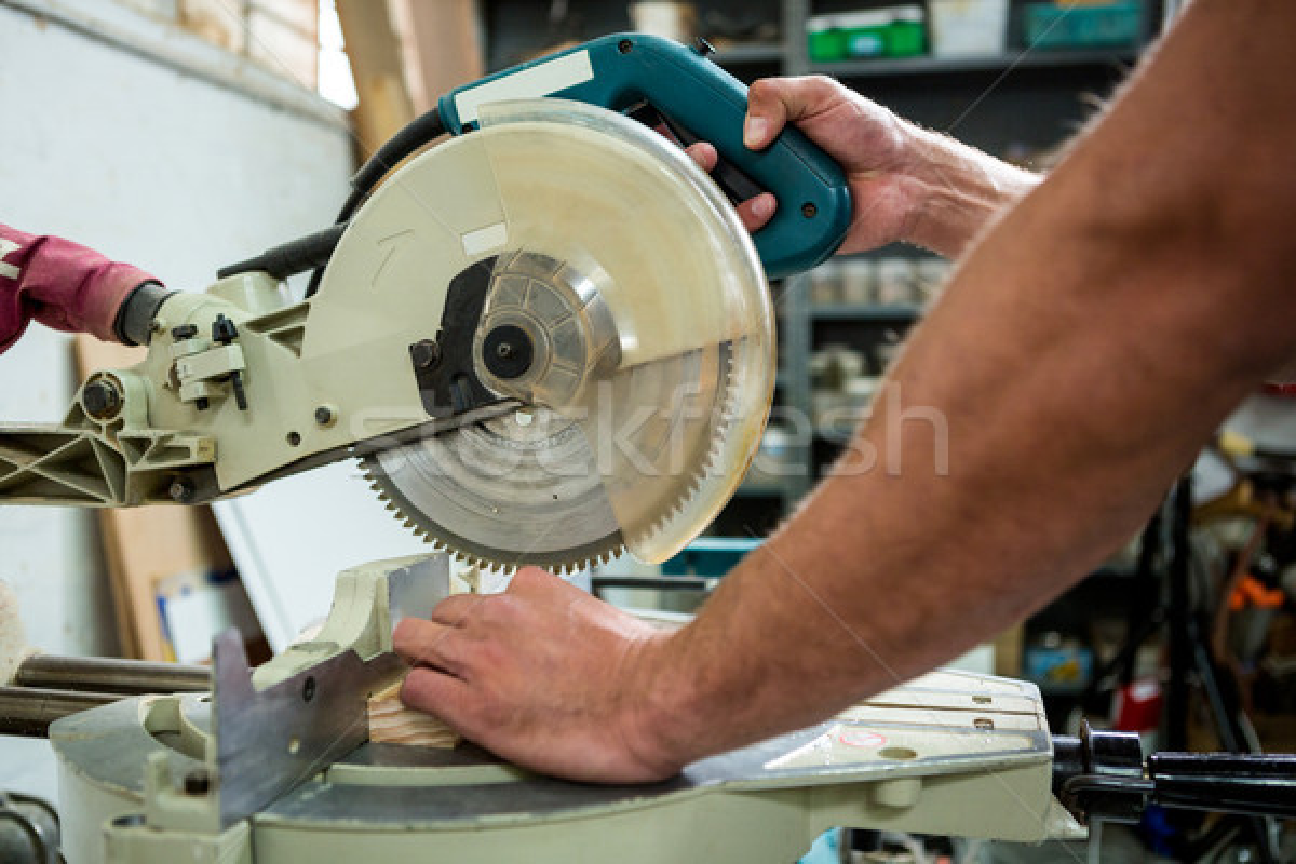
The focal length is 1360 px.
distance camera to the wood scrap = 781mm
